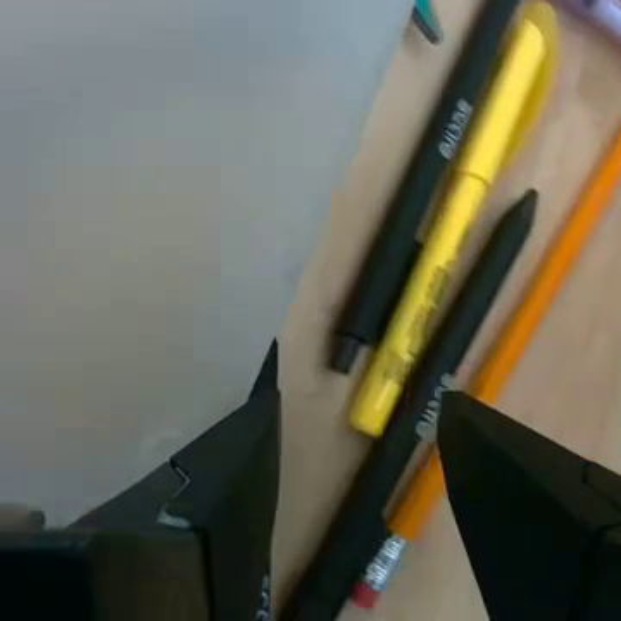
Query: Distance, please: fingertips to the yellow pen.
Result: 9.4 cm, roughly.
